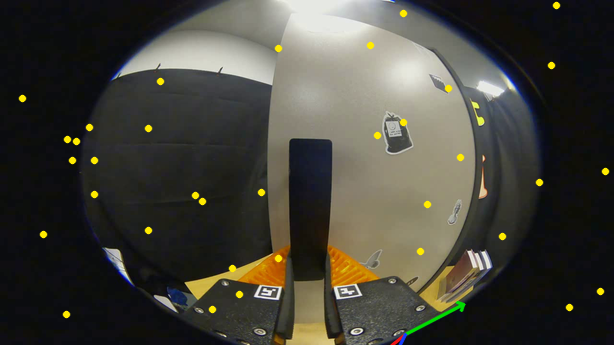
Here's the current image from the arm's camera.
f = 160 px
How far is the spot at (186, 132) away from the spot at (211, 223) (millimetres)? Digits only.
705
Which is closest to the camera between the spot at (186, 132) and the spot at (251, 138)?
spot at (186, 132)
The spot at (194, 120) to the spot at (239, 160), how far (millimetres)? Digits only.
476
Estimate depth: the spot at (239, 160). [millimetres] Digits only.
1026
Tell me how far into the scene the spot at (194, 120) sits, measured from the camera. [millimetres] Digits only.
747
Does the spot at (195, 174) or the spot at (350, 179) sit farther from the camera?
spot at (195, 174)
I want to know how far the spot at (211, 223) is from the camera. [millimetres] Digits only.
863
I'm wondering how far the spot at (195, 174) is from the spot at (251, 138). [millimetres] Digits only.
505
